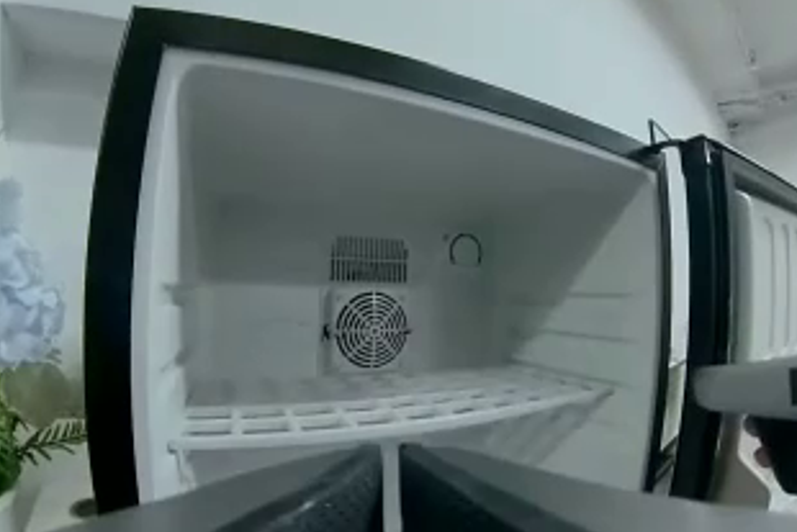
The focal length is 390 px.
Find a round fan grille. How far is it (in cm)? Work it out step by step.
Location: (371, 327)
Endpoints: (335, 330), (407, 330)
Size in pixels = 407 - 335 = 72 px
True size: about 7.5 cm
Distance = focal length * true size / size in pixels = 390 * 7.5 / 72 = 40.6 cm
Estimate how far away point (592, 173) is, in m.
0.28
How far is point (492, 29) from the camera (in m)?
0.89
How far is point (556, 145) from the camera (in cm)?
24.0
